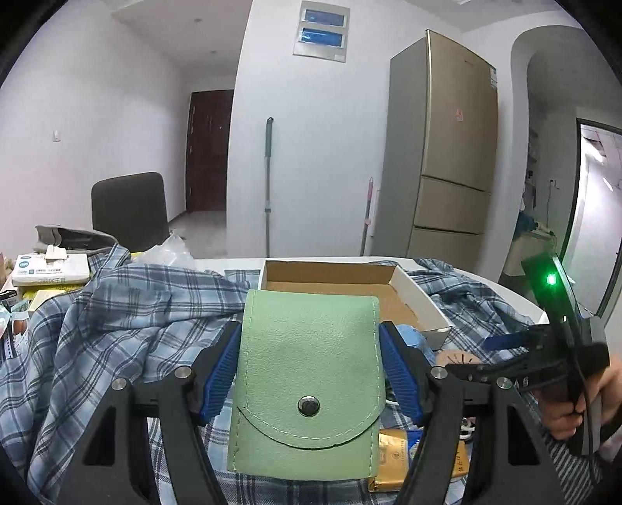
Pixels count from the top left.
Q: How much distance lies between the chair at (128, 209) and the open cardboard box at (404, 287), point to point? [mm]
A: The chair at (128, 209) and the open cardboard box at (404, 287) sit about 1008 mm from each other.
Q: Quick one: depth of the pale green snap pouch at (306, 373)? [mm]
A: Along the camera's viewing axis, the pale green snap pouch at (306, 373) is 95 mm out.
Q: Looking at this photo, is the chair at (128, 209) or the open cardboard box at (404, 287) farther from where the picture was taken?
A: Comparing how far the chair at (128, 209) and the open cardboard box at (404, 287) are from the camera, the farther is the chair.
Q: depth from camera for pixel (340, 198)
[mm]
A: Pixel (340, 198) appears at a camera distance of 1447 mm.
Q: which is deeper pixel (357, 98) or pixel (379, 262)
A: Seen from the camera, of pixel (357, 98) and pixel (379, 262) the further one is pixel (357, 98).
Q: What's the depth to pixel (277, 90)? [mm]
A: From the lens, pixel (277, 90) is about 1124 mm away.
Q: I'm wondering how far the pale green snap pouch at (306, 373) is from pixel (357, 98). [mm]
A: As the crow flies, pixel (357, 98) to the pale green snap pouch at (306, 373) is 1553 mm.
